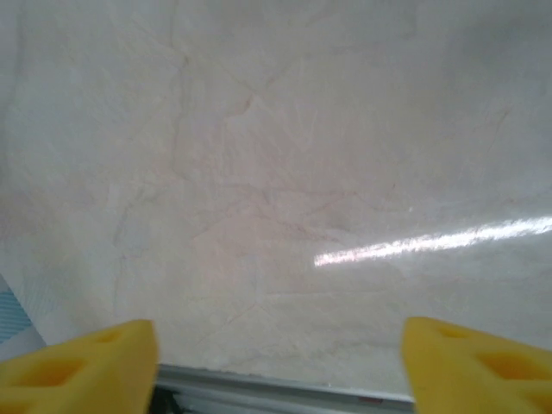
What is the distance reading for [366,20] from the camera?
0.17 metres

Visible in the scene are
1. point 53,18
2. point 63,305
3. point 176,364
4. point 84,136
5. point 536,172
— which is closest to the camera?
point 536,172

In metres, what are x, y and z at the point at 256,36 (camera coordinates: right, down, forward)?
(-0.009, -0.101, 0.198)

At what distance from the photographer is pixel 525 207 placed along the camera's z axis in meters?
0.16

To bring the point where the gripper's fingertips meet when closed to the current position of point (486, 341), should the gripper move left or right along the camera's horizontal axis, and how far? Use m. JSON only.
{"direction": "right", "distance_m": 0.045}

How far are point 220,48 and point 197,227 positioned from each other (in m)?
0.14

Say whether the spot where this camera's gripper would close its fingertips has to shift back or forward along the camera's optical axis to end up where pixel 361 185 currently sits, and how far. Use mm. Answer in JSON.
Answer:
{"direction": "forward", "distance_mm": 109}

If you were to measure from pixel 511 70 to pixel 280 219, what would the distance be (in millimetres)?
153

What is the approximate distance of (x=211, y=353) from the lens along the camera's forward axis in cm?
36.0

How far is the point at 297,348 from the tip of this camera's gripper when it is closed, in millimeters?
214

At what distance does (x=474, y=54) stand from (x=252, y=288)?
0.22m

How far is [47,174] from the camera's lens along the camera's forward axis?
38.9cm

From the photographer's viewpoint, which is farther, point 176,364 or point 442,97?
point 176,364

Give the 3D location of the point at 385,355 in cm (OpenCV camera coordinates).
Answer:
(8.2, 10.7, 24.4)

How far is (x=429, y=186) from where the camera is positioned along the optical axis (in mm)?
182

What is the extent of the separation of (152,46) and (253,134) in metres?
0.10

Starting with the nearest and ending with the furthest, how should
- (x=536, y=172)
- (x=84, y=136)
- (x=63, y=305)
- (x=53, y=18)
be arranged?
1. (x=536, y=172)
2. (x=53, y=18)
3. (x=84, y=136)
4. (x=63, y=305)

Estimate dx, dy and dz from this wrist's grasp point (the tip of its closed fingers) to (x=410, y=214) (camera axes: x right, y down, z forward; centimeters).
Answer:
(7.8, -3.2, 10.1)

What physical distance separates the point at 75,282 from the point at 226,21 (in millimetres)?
422

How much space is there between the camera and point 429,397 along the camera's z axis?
0.255 feet

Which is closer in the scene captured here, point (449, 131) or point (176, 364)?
point (449, 131)

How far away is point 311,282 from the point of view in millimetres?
251

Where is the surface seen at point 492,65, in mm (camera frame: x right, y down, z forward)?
(97, -63, 149)

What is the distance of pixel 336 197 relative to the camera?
21.3 cm

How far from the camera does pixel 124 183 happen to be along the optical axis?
1.046ft

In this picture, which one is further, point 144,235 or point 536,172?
point 144,235

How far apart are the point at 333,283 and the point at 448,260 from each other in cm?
7.9
